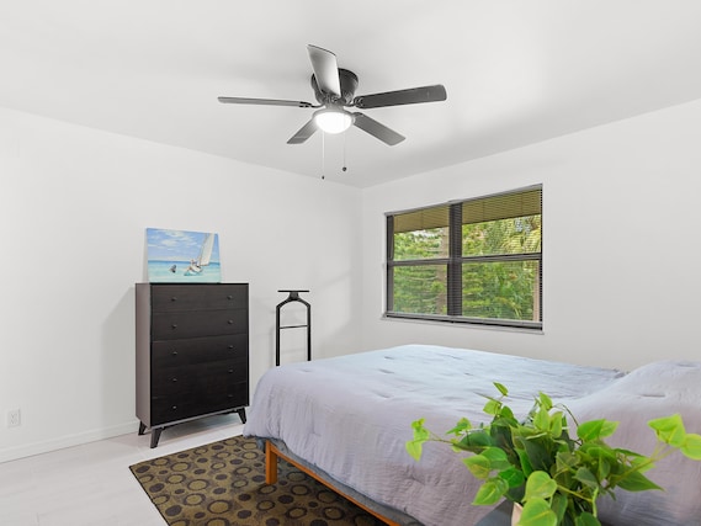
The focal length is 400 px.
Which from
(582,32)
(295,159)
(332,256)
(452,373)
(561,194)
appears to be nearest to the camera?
(582,32)

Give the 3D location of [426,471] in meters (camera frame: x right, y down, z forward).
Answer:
(0.28, 0.78, 1.50)

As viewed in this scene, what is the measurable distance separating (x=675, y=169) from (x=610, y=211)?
0.47 m

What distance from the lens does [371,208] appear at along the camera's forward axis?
16.9 ft

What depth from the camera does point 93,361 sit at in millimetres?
3203

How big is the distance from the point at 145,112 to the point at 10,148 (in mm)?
1012

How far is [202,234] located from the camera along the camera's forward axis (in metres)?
3.77

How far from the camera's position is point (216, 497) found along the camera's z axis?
232 cm

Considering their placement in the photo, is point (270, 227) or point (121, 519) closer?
point (121, 519)

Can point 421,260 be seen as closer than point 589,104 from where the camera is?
No

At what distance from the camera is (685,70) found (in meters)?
2.38

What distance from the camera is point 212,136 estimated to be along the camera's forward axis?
134 inches

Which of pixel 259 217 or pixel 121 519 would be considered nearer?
pixel 121 519

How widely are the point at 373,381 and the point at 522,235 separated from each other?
7.78 feet

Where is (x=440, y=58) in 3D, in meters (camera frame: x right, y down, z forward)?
(0.49, -1.12, 2.22)

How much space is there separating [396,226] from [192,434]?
3.16 m

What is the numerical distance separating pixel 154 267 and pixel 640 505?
3472 mm

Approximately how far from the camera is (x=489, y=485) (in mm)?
702

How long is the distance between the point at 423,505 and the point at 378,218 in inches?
152

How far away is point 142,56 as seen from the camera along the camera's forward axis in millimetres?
2170

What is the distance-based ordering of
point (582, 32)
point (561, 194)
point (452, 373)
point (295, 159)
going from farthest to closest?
point (295, 159) > point (561, 194) > point (452, 373) > point (582, 32)

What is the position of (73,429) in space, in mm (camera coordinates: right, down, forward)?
(-2149, 1289, 3087)

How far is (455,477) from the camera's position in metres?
1.41
